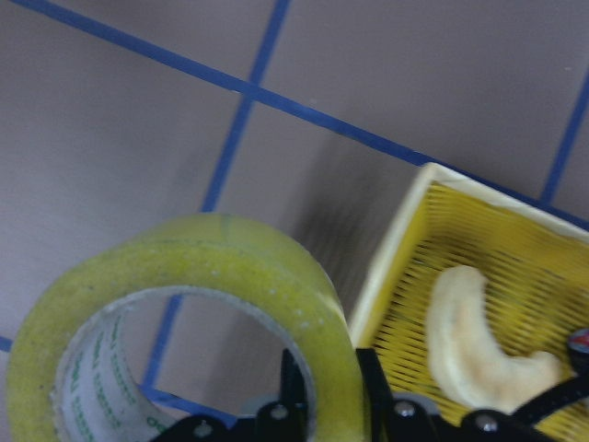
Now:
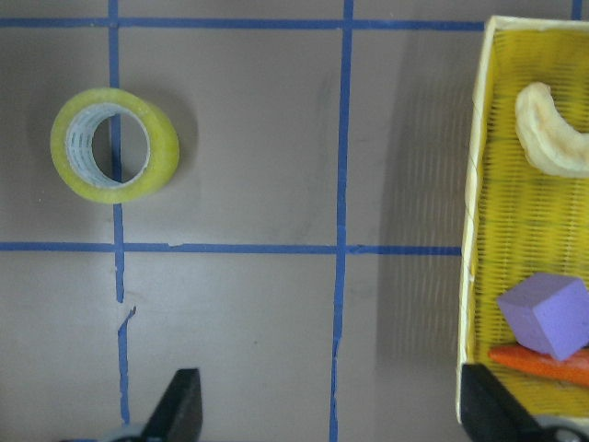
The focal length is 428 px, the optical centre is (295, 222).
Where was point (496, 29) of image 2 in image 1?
[434, 182]
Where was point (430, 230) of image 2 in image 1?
hidden
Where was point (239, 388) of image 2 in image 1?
out of view
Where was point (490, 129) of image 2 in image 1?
[394, 301]
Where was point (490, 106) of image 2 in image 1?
[404, 272]
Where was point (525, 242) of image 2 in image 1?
out of view
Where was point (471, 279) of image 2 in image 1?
out of view
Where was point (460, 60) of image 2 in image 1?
[385, 195]
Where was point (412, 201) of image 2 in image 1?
[260, 360]
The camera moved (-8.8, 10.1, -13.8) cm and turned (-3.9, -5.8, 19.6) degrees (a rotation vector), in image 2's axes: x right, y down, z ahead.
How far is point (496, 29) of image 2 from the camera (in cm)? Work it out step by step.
Same point in image 1: (434, 182)
Lens distortion: small
Without the rotation = (434, 182) rotated by (3.9, 5.8, -19.6) degrees = (457, 97)
Disparity in y = 97 − 29 = 68 px
Pixels from centre = 97 − 222 = -125 px
Depth = (focal length × move down − pixels from centre × move ahead) ÷ disparity = (428 × 10.1 − (-125) × (-13.8)) ÷ 68 = (4322.8 − 1725) ÷ 68 = 2597.8 ÷ 68 = 38.2 cm
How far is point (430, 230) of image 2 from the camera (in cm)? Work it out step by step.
Same point in image 1: hidden, so can't triangulate
Depth ≈ 46.5 cm
